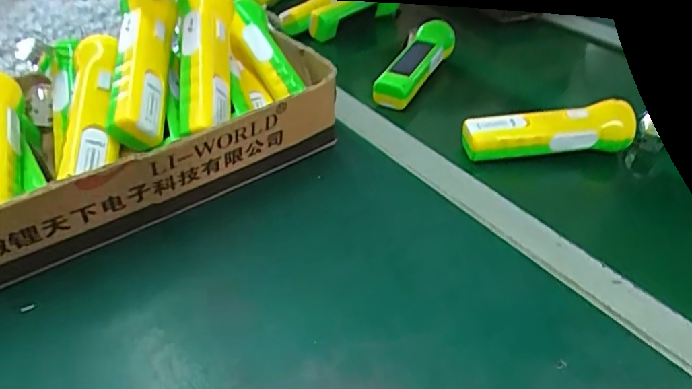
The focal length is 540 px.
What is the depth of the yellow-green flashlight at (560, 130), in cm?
57.7
